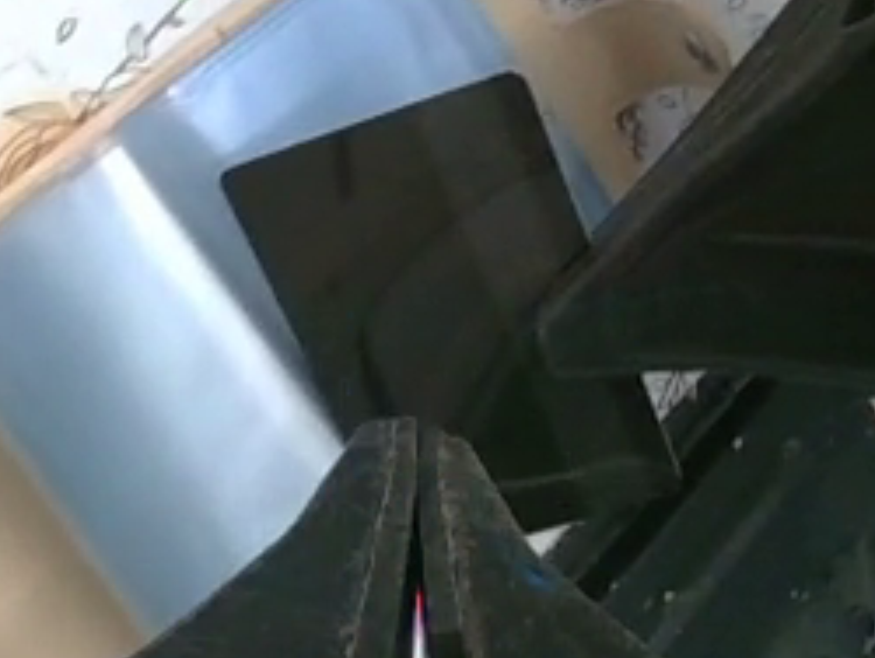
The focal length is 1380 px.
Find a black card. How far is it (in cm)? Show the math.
Location: (414, 232)
Edge pixels: (370, 123), (527, 527)
Span in pixels = sqrt((527 - 370)**2 + (527 - 123)**2) = 433 px
Real span ~ 7.4 cm
Distance from the camera = focal length * real span / span in pixels = 1380 * 7.4 / 433 = 23.6 cm
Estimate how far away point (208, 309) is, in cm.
23.1
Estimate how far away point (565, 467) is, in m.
0.236
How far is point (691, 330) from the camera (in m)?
0.220
